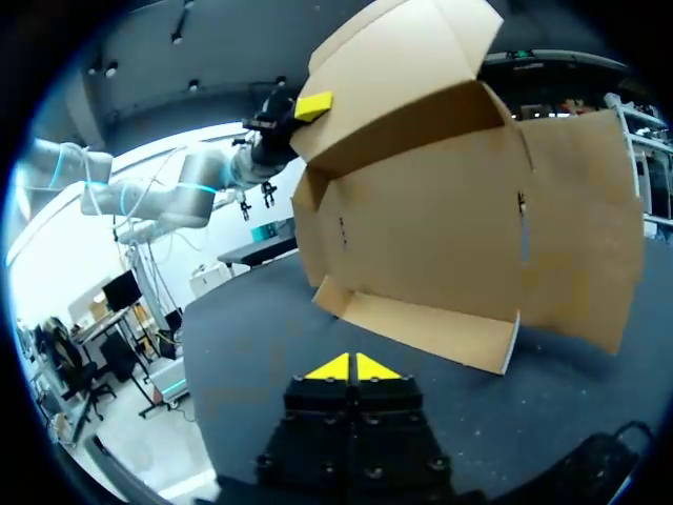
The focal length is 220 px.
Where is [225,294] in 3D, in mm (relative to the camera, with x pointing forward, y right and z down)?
(497, -326, 60)

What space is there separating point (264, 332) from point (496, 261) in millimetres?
271

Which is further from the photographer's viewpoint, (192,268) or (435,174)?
(192,268)

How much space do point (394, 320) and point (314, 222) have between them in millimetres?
167

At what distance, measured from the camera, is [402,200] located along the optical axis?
182 mm

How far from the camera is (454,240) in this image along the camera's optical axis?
0.15m

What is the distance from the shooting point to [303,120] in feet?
0.65

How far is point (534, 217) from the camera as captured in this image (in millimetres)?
99

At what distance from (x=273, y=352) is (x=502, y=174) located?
262 mm

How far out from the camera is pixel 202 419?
127 mm

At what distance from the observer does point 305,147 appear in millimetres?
212

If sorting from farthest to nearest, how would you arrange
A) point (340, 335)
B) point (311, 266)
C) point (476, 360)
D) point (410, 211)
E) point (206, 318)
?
point (206, 318), point (311, 266), point (340, 335), point (410, 211), point (476, 360)

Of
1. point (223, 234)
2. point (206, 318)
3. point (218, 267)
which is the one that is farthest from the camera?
point (223, 234)

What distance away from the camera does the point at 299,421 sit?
6.4 centimetres

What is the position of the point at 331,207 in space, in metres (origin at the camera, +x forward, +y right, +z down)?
(0.268, -0.026, -0.079)

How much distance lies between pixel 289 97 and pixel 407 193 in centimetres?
23.3

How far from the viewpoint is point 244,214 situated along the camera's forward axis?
1.98 meters

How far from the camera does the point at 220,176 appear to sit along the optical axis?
364mm

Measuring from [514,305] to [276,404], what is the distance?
0.20m

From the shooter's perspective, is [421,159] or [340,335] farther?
[340,335]

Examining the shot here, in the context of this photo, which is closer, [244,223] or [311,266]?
[311,266]

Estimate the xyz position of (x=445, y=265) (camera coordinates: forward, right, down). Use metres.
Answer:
(0.168, 0.076, -0.004)

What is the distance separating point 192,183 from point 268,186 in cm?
121.7
